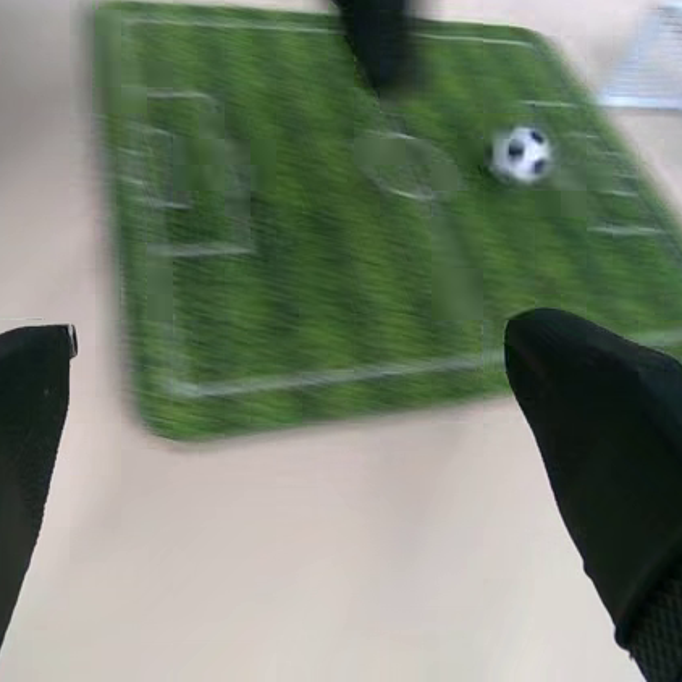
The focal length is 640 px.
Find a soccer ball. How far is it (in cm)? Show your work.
Pixel: (519, 152)
Endpoints: (488, 155), (551, 155)
Apparent span = 551 - 488 = 63 px
True span ≈ 2.4 cm
Distance from the camera = focal length · true span / apparent span = 640 · 2.4 / 63 = 24.4 cm
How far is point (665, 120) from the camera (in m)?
0.314
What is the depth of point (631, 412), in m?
0.072
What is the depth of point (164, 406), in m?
0.175
